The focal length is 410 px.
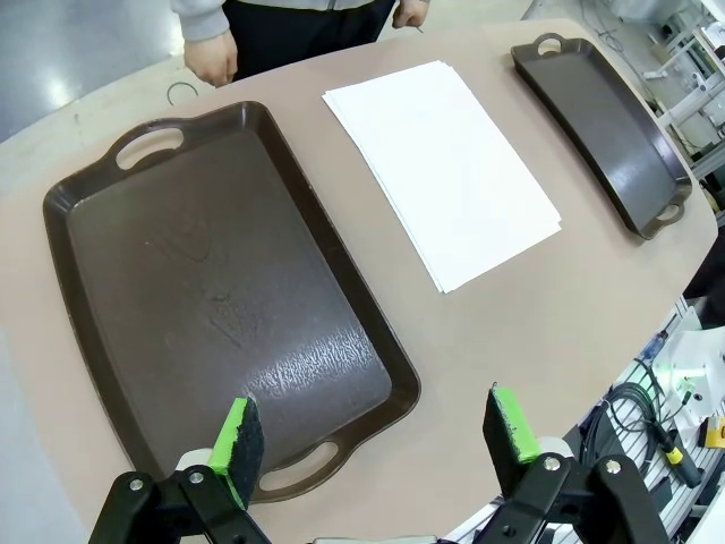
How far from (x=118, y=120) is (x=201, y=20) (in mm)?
1146

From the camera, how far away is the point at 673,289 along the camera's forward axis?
0.552 metres

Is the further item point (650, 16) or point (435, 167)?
point (650, 16)

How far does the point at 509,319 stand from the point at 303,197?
0.276 metres

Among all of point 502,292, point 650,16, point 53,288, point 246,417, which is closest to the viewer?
point 246,417

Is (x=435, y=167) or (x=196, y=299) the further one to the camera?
(x=435, y=167)

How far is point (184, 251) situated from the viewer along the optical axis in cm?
39.9

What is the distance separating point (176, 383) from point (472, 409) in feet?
1.022

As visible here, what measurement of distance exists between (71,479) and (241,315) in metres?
0.263

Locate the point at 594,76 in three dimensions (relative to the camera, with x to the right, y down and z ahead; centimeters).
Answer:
(46.9, -40.0, 66.1)

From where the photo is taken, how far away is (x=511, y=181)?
524 mm

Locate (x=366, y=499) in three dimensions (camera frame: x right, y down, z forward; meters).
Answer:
(0.006, 0.226, 0.373)

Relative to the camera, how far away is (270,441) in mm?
366

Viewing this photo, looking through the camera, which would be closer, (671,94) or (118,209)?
(118,209)

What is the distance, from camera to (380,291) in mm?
439

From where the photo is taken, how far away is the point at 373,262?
44.7 centimetres

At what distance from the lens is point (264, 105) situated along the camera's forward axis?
476 mm

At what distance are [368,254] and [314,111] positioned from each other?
0.199 metres

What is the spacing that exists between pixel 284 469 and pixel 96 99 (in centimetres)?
169.8

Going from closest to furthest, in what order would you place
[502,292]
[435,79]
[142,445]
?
1. [142,445]
2. [502,292]
3. [435,79]

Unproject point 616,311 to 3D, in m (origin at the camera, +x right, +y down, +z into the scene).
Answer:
(0.368, 0.051, 0.508)

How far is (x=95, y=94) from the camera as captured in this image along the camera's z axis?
4.437 ft

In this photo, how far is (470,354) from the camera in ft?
1.447
